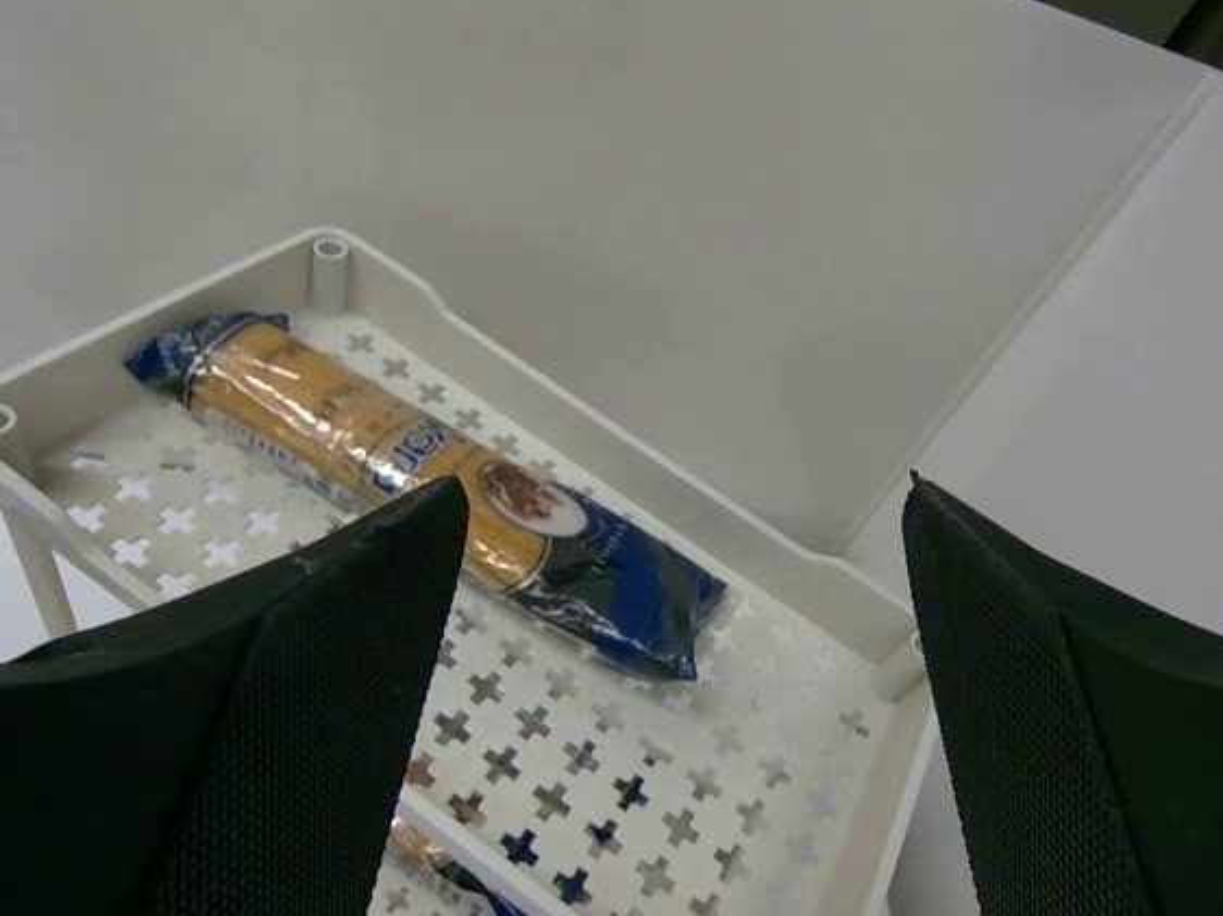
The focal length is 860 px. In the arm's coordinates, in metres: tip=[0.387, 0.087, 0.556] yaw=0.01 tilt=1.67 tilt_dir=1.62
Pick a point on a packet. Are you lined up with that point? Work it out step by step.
Packet: at (545, 547)
Going straight down, the gripper lands at: (506, 872)
Gap right in the image ≈ -0.008 m (measured in the arm's xy plane; from this camera angle, the point appears right of the landing spot)
Gap up in the image ≈ 0.127 m
Image right, in the arm's axes = (cos(yaw), sin(yaw)) = (cos(0.01), sin(0.01)) = (1.000, 0.010)
Image up, in the arm's axes = (-sin(yaw), cos(yaw)) = (-0.010, 1.000)
Move = gap right × image right + gap up × image up = -0.008 × (1.000, 0.010) + 0.127 × (-0.010, 1.000) = (-0.009, 0.127) m
Goal = tip + move = (0.387, 0.087) + (-0.009, 0.127) = (0.378, 0.214) m
Length of the move = √((-0.009)² + 0.127²) = 0.127 m
Lined up (within 0.02 m)? 0.127 ≥ 0.02, so no
